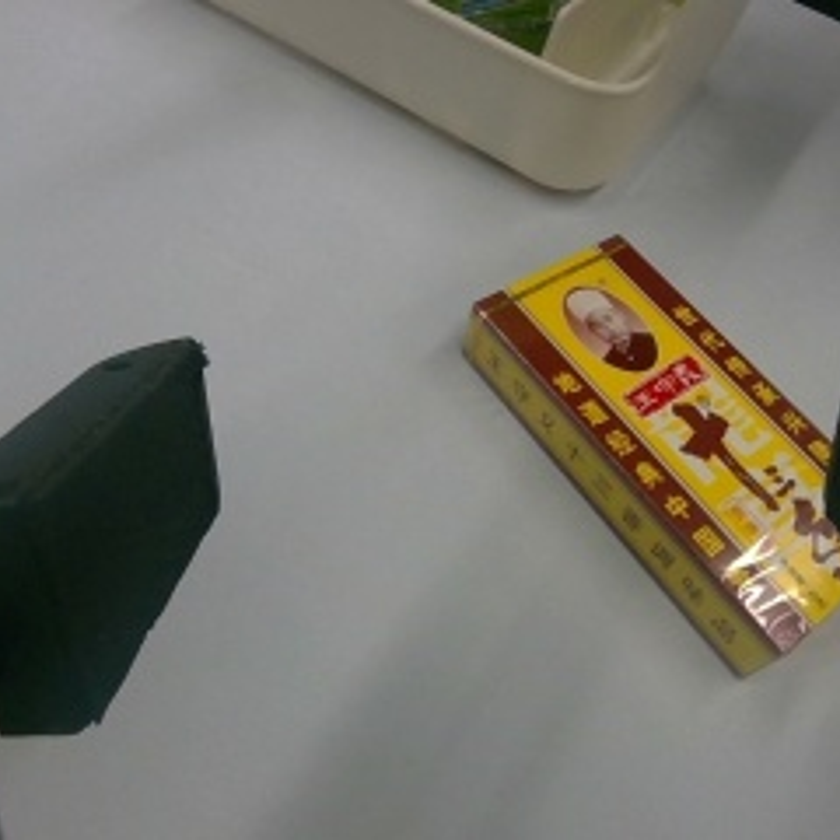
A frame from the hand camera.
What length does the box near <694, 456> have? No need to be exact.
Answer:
Roughly 12cm.
